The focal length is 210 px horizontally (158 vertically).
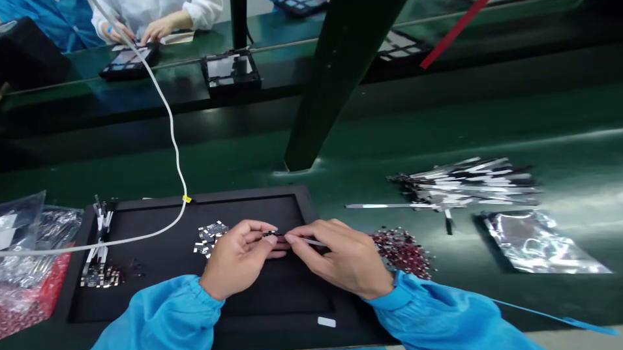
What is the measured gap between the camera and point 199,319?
0.167m

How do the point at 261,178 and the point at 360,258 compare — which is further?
the point at 261,178

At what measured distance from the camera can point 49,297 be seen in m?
0.155

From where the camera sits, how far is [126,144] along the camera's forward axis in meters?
0.763

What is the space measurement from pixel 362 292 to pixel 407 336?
0.259 ft

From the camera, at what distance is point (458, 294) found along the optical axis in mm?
276

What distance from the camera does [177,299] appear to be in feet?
0.527

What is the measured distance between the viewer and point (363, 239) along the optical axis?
258 mm

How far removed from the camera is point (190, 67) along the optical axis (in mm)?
1026

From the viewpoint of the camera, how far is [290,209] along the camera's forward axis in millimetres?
371

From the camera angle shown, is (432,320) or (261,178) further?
(261,178)

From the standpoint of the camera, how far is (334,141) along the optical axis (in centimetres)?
52.2

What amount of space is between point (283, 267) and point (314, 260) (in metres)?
0.062

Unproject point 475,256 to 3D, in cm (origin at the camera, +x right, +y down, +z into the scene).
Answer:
(22.8, 16.8, 41.6)

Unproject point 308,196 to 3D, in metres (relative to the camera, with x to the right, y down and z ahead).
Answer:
(-0.004, 0.051, 0.389)

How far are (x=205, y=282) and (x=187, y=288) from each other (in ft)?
0.075

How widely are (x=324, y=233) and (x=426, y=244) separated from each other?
22.4cm

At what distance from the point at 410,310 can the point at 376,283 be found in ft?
0.159

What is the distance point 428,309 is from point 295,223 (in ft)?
0.609

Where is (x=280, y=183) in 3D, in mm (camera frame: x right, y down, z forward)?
(-55, 22, 413)
